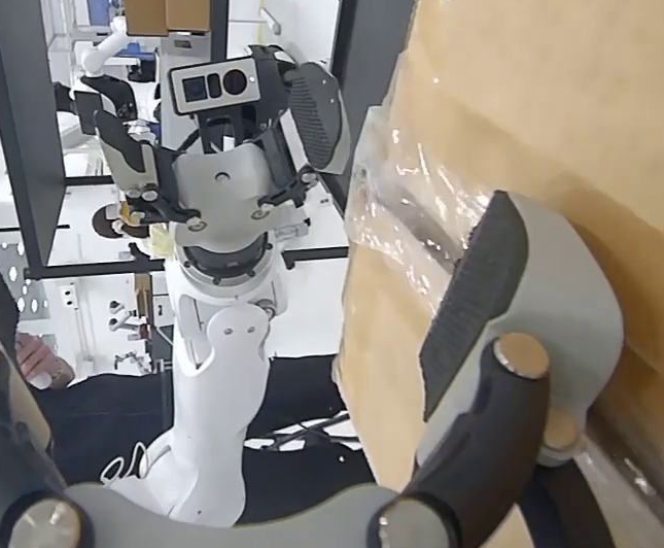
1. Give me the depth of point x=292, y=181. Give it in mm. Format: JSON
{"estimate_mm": 275}
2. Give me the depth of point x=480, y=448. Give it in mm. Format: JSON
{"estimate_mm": 72}
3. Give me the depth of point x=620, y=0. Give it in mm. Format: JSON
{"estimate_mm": 90}
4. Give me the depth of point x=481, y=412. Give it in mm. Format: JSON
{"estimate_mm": 74}
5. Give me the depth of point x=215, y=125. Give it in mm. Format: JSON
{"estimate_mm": 338}
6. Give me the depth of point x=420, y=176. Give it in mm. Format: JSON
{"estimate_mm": 158}
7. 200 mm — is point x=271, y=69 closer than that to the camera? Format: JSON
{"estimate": false}
